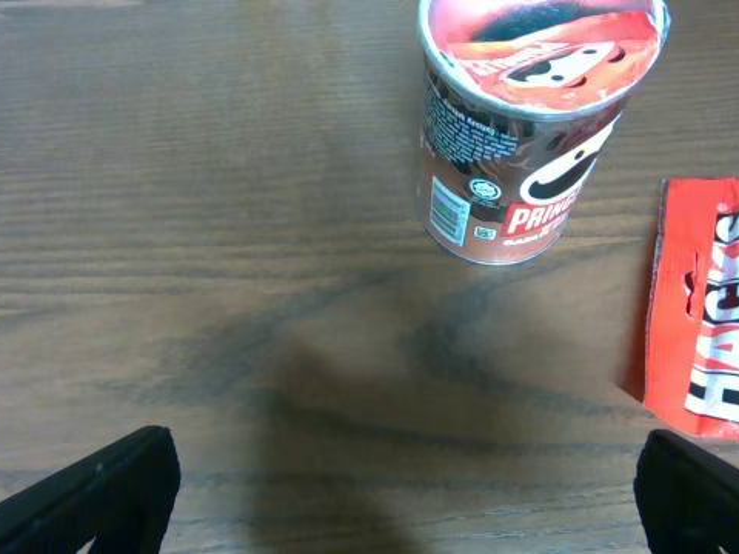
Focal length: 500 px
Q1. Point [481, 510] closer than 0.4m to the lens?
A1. yes

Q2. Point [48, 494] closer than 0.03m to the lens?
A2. no

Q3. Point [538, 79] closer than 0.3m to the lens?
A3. yes

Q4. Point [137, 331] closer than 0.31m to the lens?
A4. yes

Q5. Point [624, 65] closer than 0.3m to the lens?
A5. yes

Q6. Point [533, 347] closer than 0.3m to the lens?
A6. yes

